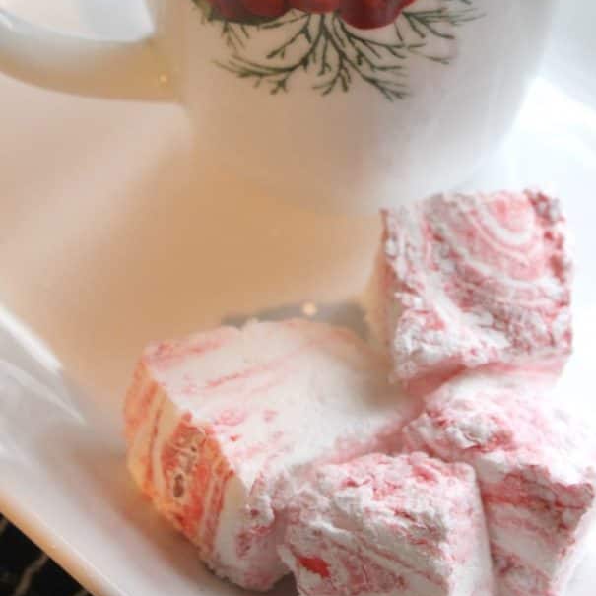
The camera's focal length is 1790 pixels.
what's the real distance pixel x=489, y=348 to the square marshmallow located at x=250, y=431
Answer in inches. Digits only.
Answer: 1.6
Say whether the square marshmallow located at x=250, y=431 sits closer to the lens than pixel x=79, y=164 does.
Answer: Yes.
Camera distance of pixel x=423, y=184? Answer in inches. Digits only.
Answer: 12.6
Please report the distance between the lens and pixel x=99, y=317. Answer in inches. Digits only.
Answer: 12.2
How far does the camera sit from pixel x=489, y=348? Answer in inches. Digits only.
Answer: 11.0
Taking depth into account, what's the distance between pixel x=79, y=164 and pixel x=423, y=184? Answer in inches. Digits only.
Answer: 2.5
